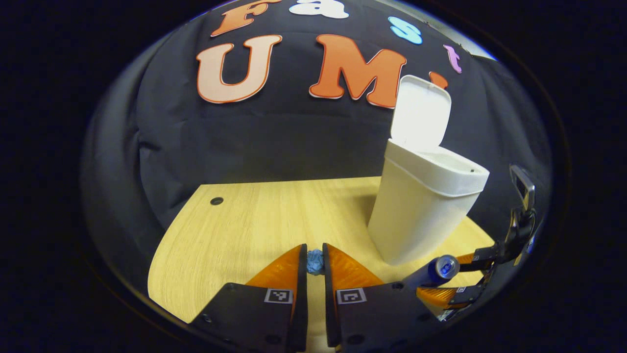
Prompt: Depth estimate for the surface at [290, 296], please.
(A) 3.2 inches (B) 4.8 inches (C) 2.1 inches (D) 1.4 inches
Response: C

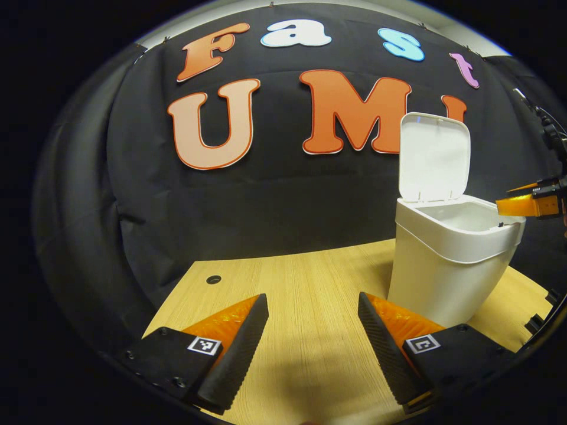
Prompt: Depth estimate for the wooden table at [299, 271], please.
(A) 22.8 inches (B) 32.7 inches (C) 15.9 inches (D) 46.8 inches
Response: A

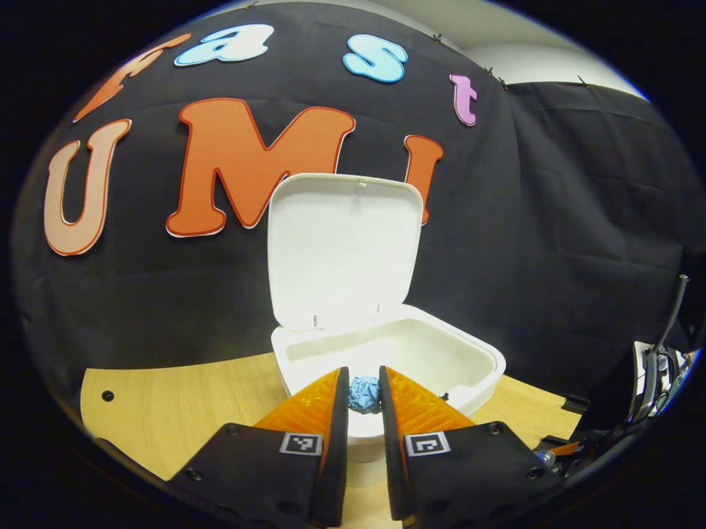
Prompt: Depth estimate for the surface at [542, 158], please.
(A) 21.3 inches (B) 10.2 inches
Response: A

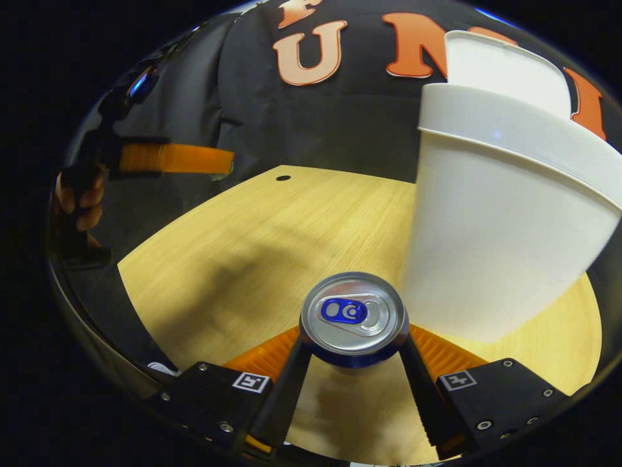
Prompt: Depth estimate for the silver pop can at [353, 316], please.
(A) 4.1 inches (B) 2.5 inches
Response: A

